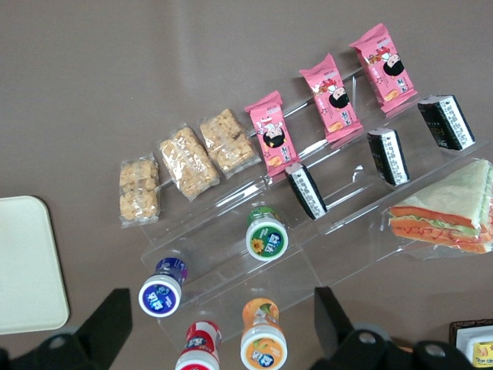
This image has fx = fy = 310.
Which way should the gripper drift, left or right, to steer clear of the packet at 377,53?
Left
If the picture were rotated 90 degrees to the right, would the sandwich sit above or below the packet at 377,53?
Below
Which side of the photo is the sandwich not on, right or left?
Left
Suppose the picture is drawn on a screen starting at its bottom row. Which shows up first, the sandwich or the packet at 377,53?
The sandwich
